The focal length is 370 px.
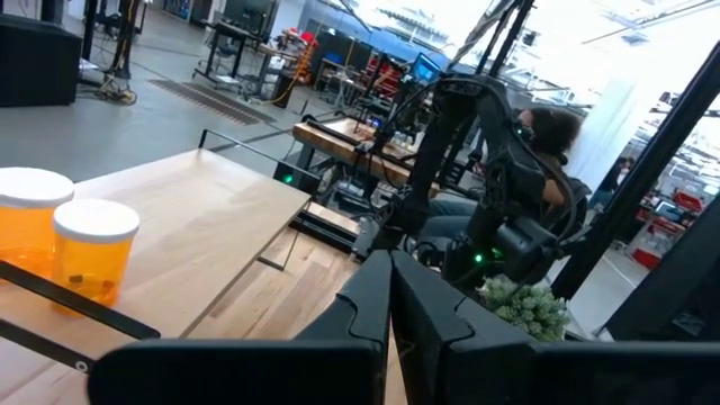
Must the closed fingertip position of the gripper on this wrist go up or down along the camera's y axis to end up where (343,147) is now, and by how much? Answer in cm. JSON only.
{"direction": "up", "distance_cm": 30.0}

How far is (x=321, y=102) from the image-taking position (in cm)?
532.9

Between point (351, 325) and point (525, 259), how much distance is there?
20.18 inches

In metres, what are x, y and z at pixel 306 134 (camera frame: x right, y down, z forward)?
(-0.274, -0.349, 1.793)

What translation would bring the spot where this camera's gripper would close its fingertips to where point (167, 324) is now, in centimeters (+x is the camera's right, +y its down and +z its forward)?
(-15.2, 6.8, 15.4)

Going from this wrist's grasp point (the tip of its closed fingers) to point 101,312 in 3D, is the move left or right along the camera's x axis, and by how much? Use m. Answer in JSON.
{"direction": "left", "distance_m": 0.164}

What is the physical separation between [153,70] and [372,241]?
547.1 cm

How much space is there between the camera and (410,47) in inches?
192.38

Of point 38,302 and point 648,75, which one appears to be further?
point 648,75

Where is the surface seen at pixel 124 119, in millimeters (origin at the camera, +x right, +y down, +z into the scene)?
(-2169, -781, 3289)

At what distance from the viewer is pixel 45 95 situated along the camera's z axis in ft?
9.34

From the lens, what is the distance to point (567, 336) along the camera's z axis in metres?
0.76

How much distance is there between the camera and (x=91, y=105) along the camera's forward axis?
3282 mm

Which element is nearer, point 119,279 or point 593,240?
point 119,279

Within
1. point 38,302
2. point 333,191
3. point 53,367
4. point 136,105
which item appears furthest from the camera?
point 136,105

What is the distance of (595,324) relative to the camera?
124.85 inches

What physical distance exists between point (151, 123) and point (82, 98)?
2.042 ft

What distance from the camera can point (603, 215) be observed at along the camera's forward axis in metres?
0.68

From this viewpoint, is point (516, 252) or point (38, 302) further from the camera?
point (516, 252)

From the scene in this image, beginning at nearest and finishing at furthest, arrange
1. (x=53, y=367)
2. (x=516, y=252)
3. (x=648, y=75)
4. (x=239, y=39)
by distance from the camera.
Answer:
(x=53, y=367) < (x=516, y=252) < (x=648, y=75) < (x=239, y=39)

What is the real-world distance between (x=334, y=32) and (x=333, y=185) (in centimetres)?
308.4

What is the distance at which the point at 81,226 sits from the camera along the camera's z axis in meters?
0.22

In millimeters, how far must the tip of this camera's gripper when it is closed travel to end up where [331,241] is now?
701

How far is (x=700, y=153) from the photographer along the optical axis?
4406 millimetres

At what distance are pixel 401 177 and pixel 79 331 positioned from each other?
5.054 feet

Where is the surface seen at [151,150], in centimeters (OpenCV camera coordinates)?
(-171.6, -44.9, 294.2)

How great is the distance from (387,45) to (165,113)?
9.594 feet
